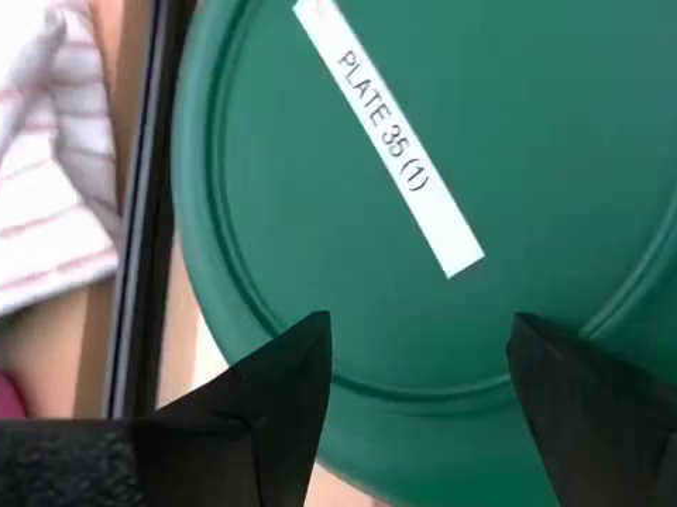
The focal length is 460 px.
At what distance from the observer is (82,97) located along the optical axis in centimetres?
32.9

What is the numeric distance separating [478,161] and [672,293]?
0.176 ft

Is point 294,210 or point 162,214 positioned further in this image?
point 162,214

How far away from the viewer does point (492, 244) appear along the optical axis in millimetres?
114

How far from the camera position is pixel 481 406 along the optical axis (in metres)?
0.113

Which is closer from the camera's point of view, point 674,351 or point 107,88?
point 674,351

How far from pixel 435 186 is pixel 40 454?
10.7 centimetres

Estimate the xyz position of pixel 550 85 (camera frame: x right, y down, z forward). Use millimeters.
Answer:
(51, -41, 107)

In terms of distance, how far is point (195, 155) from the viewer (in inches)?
6.98

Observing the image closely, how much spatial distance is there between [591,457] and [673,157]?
0.215 ft

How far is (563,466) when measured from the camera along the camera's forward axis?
0.076 meters

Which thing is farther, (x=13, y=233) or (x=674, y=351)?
(x=13, y=233)

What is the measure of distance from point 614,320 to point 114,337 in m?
0.247

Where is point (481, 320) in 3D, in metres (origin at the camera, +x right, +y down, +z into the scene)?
(0.036, 0.017, 0.114)

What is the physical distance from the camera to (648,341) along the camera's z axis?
9.2 centimetres

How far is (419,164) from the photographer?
127 mm

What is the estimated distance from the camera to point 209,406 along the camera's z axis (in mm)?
63

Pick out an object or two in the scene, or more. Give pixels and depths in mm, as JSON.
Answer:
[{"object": "dark green plate", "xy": [549, 141], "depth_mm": 107}]
